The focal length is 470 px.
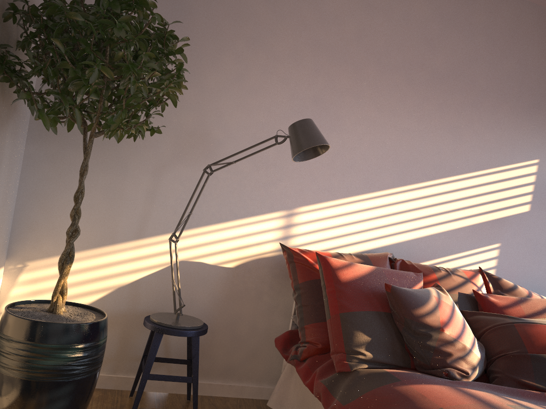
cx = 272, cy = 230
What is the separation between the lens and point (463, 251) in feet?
10.7

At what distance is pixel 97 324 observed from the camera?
200 cm

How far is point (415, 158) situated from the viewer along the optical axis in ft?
10.2

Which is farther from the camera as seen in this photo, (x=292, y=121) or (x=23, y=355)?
(x=292, y=121)

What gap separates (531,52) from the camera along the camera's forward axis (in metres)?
3.31

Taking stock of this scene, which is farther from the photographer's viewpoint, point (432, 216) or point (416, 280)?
point (432, 216)

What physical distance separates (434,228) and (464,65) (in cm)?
112

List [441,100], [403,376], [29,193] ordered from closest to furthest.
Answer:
[403,376] < [29,193] < [441,100]

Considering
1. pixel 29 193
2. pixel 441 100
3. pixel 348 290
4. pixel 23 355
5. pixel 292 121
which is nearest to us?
pixel 23 355

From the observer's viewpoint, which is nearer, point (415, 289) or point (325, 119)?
point (415, 289)

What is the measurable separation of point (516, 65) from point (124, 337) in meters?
3.14

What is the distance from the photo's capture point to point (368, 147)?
3015mm

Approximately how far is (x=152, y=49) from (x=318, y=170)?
1276 mm

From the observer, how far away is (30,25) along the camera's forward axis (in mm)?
1842

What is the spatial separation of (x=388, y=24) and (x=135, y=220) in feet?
6.53

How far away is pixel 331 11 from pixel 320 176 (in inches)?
39.8

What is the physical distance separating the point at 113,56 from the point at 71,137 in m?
0.60

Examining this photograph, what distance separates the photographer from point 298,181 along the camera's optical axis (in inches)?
114

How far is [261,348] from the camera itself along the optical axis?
2.90 meters

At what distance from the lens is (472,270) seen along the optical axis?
10.0 ft

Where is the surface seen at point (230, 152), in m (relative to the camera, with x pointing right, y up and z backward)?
(-0.25, 0.46, -2.78)

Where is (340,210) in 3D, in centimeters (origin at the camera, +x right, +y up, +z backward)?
(43, 13, -299)

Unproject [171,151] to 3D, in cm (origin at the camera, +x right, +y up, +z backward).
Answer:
(-57, 45, -269)
